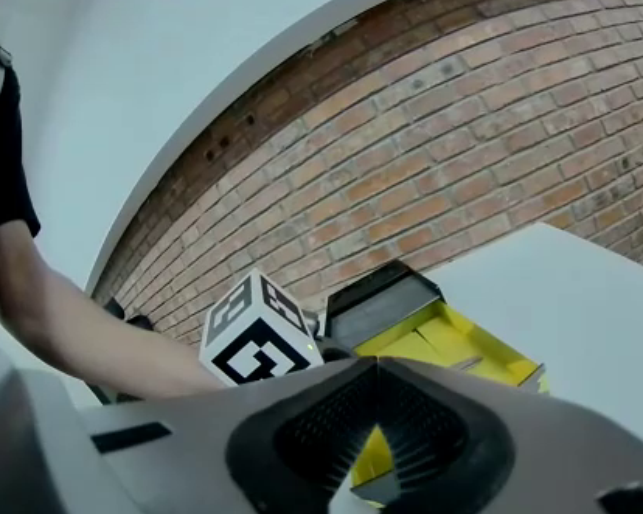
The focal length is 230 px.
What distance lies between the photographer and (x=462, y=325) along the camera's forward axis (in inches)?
11.09

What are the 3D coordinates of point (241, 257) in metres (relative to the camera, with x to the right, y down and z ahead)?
(-0.268, 0.002, 0.800)

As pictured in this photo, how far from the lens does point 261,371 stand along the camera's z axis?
0.530ft

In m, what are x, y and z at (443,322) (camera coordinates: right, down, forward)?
(0.194, 0.111, 0.343)

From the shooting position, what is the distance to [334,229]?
642 millimetres

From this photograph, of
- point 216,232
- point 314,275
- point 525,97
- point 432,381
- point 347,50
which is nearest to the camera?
point 432,381

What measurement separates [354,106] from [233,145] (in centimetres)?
39.0

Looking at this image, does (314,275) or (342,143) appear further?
(314,275)

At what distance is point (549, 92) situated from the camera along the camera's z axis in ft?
1.027

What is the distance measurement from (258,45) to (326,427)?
66.2 centimetres

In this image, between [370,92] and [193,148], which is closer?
[370,92]

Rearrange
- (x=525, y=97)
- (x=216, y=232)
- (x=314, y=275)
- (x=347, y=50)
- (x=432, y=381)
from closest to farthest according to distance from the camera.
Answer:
(x=432, y=381), (x=525, y=97), (x=347, y=50), (x=314, y=275), (x=216, y=232)

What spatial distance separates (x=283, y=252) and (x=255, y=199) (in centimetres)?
18.0

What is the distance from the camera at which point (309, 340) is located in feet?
0.593

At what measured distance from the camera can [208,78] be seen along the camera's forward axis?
0.501 m

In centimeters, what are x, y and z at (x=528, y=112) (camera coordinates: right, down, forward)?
(47.6, -34.8, 35.5)

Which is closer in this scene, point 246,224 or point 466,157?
point 466,157

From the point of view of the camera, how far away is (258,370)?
0.529ft

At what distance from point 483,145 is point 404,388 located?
22.95 inches

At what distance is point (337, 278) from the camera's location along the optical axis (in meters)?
0.687

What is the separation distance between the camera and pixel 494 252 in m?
0.443

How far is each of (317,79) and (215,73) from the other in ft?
0.863

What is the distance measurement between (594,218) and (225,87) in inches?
40.76
